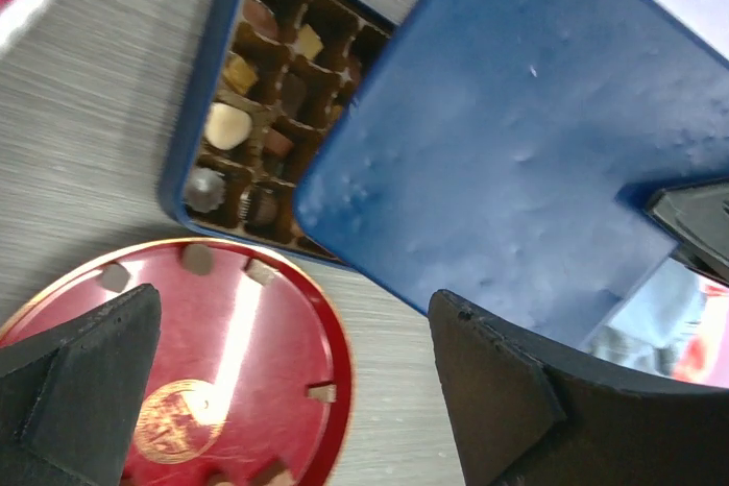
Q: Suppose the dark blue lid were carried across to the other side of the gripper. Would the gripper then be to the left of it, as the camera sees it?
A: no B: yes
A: A
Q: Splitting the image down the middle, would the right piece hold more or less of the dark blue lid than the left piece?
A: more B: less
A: A
